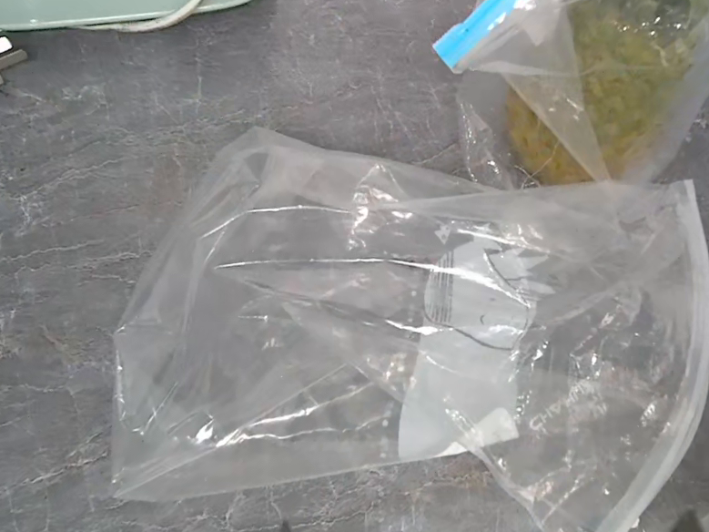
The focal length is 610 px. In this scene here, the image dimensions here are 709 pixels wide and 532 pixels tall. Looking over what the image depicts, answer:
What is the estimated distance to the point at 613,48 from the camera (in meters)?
0.307

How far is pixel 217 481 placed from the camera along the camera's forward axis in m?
0.358

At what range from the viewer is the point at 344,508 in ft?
1.159

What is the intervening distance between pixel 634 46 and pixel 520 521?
262mm

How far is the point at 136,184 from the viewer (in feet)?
1.411

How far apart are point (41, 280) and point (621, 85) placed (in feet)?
1.180

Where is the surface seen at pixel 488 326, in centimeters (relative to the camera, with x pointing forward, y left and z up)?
(38.9, -8.8, -3.6)

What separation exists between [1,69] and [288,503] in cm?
33.5

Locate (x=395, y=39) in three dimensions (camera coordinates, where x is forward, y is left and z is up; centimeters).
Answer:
(49.7, -3.6, 17.6)

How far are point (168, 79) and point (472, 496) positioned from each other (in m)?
0.337

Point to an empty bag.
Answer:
[413,322]

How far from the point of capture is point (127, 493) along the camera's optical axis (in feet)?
1.166

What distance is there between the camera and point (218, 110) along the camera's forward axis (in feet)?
1.499

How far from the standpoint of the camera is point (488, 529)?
349mm

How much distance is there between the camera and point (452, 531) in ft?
1.145
